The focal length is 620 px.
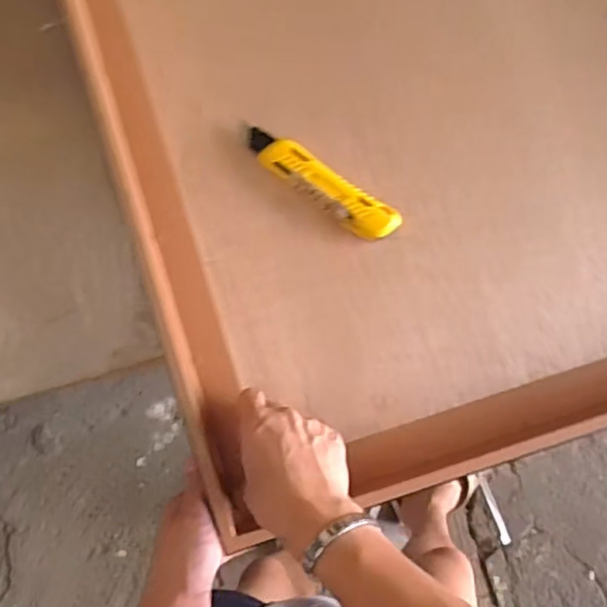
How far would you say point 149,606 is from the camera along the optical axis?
422 mm

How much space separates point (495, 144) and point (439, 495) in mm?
836

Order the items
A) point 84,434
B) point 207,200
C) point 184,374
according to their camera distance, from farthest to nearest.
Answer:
1. point 84,434
2. point 207,200
3. point 184,374

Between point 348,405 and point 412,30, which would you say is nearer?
point 348,405

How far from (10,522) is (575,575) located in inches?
45.11

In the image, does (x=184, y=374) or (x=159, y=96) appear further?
(x=159, y=96)

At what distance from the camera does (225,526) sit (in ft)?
1.524

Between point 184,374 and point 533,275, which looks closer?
point 184,374

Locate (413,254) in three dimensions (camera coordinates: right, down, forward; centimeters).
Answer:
(9.5, -4.3, 53.5)

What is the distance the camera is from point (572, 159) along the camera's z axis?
551 millimetres

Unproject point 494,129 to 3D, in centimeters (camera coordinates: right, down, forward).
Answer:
(17.1, -15.5, 55.2)

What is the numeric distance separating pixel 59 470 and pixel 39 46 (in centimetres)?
92.9

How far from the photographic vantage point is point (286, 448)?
17.10 inches

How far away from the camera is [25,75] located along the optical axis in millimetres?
550

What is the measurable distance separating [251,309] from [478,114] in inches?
10.57

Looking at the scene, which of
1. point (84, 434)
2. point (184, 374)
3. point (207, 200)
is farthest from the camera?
point (84, 434)

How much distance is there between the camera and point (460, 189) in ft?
1.789

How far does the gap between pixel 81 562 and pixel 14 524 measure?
15.3 cm

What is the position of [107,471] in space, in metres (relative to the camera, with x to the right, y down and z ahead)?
(-0.400, 0.343, 1.259)

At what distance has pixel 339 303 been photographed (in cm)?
53.0

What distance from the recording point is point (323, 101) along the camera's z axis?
549 mm

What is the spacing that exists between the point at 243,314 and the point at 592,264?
1.014ft

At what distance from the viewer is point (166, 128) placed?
536mm
